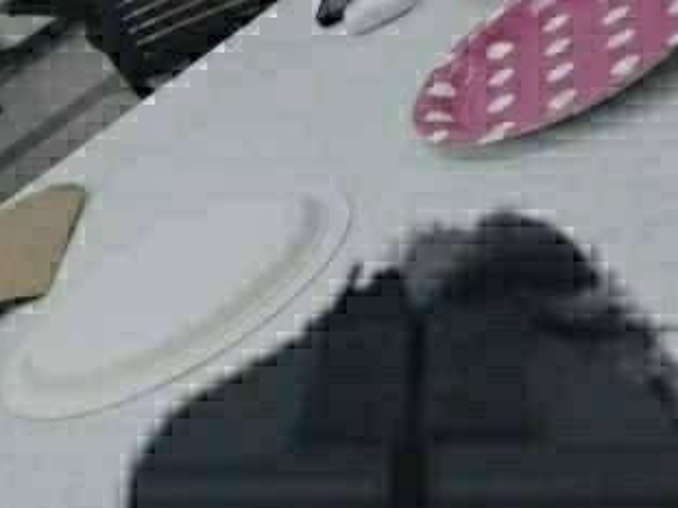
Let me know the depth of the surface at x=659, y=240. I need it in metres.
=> 0.531 m
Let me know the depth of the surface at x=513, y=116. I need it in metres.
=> 0.701 m
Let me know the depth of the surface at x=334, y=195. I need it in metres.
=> 0.742 m
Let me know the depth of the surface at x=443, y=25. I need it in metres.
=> 0.923 m
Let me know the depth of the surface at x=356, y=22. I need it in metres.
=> 1.011 m
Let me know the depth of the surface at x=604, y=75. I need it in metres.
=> 0.676 m
